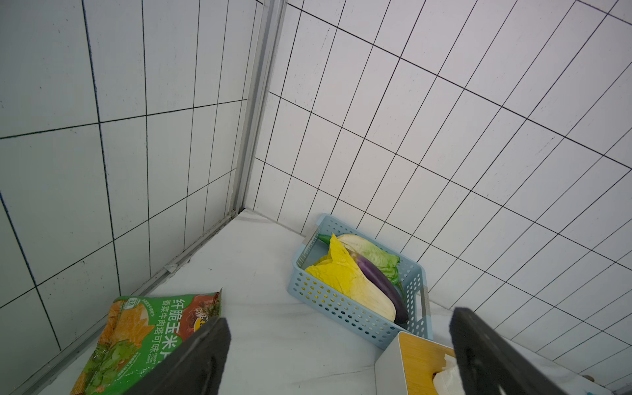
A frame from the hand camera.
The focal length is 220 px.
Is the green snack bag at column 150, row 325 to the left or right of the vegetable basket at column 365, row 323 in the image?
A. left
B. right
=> A.
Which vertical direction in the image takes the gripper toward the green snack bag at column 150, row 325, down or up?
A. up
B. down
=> B.
